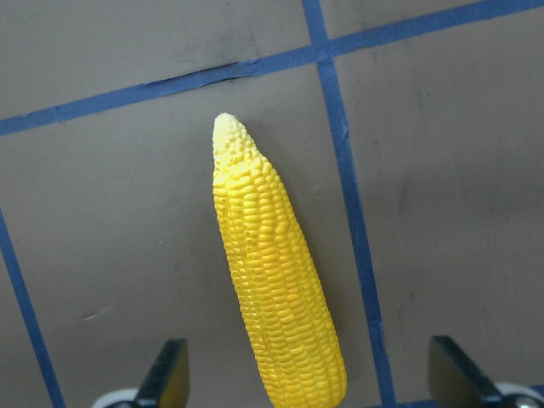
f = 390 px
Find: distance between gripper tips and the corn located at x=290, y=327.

~57mm.

